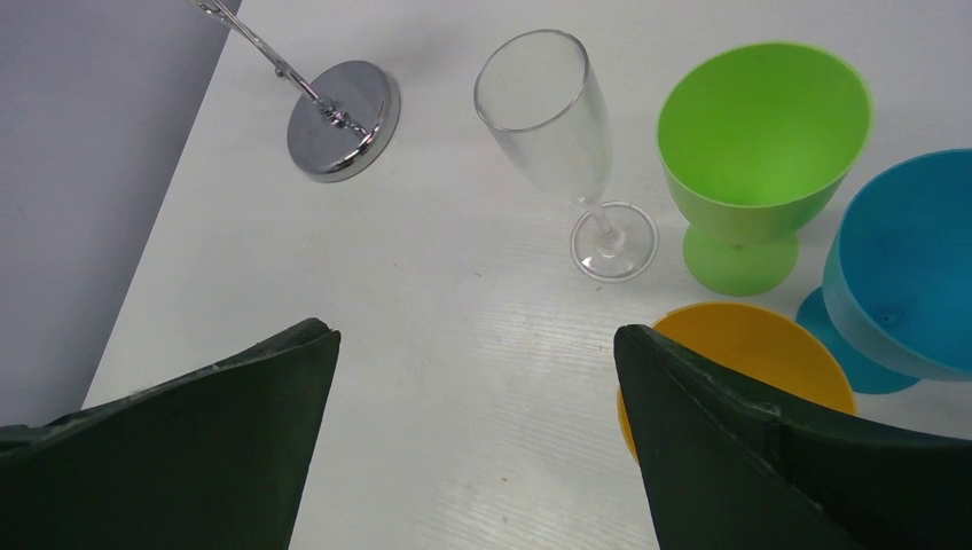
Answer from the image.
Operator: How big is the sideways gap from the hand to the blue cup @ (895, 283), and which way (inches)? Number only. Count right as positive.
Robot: +8.5
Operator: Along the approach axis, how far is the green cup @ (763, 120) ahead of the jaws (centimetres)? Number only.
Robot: 13.8
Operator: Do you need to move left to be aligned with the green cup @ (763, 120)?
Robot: no
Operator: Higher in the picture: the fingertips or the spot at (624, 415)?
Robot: the fingertips
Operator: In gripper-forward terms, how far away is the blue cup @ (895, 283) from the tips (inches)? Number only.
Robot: 3.0
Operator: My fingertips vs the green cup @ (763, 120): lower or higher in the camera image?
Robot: lower
